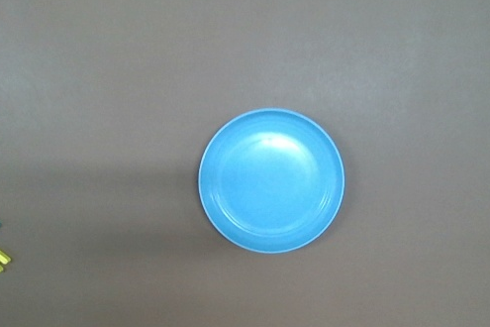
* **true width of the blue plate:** 20 centimeters
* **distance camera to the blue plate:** 53 centimeters
